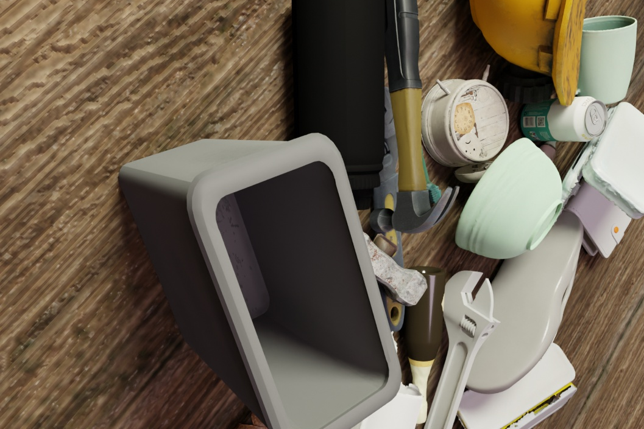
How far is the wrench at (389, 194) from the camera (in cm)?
61.7
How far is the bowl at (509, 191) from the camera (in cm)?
65.1
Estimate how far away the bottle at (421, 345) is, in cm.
65.4
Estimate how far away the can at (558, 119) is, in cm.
70.9
